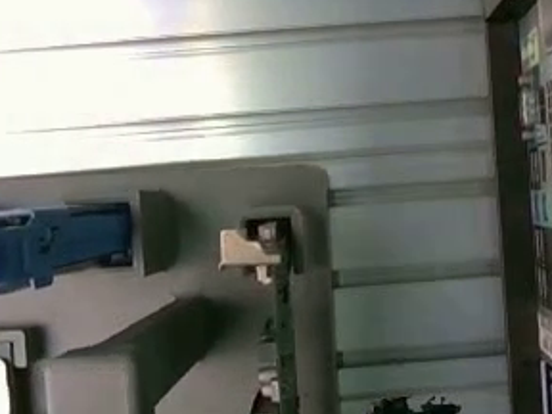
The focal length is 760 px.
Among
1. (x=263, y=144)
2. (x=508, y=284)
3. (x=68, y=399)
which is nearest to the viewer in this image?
(x=68, y=399)

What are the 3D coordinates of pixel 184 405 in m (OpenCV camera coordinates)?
(-0.043, 0.097, 0.374)

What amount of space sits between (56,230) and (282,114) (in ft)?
0.471

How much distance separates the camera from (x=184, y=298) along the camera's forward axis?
37.0 centimetres

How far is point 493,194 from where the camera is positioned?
0.356 metres

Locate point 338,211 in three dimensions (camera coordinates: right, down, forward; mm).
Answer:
(31, 2, 367)

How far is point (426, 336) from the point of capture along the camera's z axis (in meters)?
0.363

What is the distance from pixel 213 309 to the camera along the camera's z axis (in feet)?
1.220

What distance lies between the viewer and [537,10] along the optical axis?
0.309m

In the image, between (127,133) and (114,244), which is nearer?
(114,244)

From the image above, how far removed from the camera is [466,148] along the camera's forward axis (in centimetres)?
35.7

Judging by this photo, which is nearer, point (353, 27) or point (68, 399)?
point (68, 399)

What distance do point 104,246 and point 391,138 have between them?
14.2 cm

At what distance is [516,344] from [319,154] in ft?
0.429

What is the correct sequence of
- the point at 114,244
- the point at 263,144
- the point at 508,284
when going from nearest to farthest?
the point at 114,244 < the point at 508,284 < the point at 263,144

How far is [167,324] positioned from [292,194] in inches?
3.63

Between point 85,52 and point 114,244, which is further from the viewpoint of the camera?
point 85,52

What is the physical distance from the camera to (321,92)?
1.202 ft

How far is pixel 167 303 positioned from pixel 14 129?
11.9 cm

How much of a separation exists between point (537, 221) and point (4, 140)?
0.850ft

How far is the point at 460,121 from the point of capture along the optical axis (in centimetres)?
35.7

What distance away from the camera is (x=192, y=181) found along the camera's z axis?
372mm

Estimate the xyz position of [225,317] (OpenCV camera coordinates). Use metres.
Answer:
(-0.024, 0.053, 0.371)
